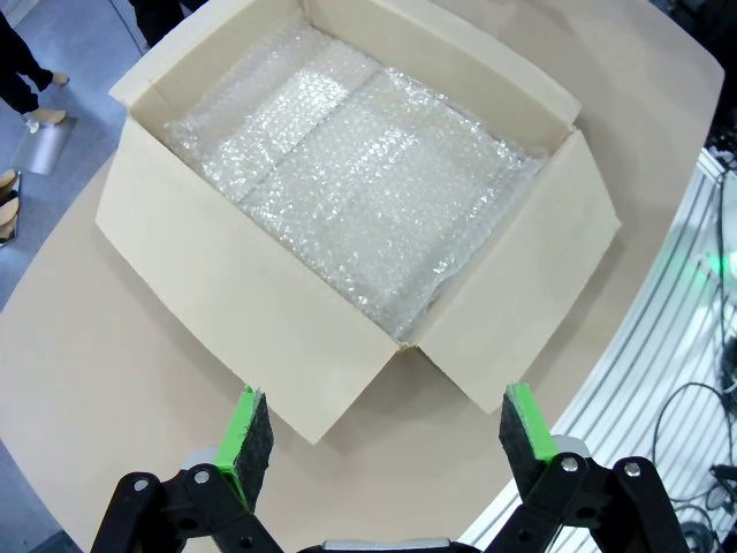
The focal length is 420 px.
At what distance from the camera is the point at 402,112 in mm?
433

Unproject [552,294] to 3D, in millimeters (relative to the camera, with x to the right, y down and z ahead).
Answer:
(161, 10, 341)

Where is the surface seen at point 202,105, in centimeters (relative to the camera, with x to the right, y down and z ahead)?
(-19.0, -20.3, 42.3)

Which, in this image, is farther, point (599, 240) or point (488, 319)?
point (599, 240)

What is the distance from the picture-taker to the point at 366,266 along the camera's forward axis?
0.399 m

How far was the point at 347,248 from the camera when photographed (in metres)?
0.403

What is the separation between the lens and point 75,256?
421 mm

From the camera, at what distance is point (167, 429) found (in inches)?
15.07

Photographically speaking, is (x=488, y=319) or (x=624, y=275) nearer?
(x=488, y=319)

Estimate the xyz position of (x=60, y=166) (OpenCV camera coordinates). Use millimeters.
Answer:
(-1404, -530, 1486)

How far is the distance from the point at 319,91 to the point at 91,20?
2.392m

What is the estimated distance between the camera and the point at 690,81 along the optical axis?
0.457 m

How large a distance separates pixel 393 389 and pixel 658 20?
72.8 cm

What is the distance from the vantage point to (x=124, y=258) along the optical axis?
0.387 meters

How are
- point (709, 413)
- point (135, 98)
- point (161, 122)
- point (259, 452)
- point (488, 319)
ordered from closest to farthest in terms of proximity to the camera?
1. point (259, 452)
2. point (488, 319)
3. point (135, 98)
4. point (161, 122)
5. point (709, 413)

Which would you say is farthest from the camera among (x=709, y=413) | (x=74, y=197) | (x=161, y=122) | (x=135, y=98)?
(x=74, y=197)

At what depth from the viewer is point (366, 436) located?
1.252 feet

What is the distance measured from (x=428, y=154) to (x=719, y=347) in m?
0.609

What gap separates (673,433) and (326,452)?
21.38 inches

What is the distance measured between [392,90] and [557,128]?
0.627ft

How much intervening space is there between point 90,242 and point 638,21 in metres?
0.864

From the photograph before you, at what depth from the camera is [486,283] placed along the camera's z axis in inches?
11.88

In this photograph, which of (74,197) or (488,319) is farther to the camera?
(74,197)
